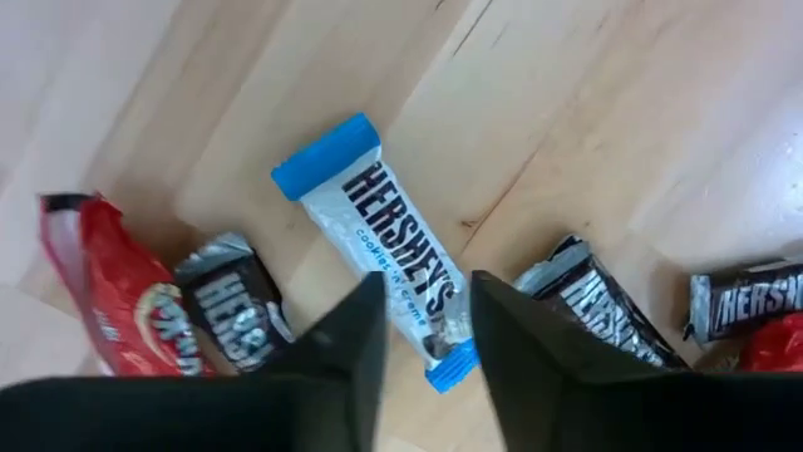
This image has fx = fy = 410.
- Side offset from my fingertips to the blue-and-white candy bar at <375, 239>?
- left by 1.7 cm
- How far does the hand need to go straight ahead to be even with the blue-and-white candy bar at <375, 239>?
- 1.5 cm
